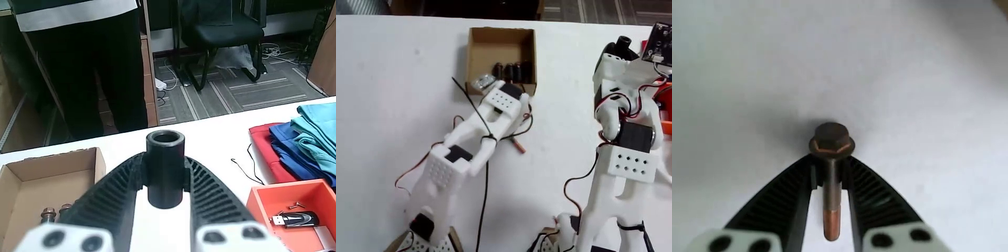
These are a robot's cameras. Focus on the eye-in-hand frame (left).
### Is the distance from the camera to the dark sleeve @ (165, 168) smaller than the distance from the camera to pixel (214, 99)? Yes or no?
yes

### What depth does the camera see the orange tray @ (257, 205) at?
The orange tray @ (257, 205) sits about 0.30 metres away.

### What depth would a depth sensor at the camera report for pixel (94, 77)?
Estimated at 0.92 metres.

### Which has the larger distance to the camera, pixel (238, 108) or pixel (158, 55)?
Pixel (158, 55) is more distant.

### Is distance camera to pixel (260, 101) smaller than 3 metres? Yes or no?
yes

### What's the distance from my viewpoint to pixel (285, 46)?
About 1.98 metres from the camera.

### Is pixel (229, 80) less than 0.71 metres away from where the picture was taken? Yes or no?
no

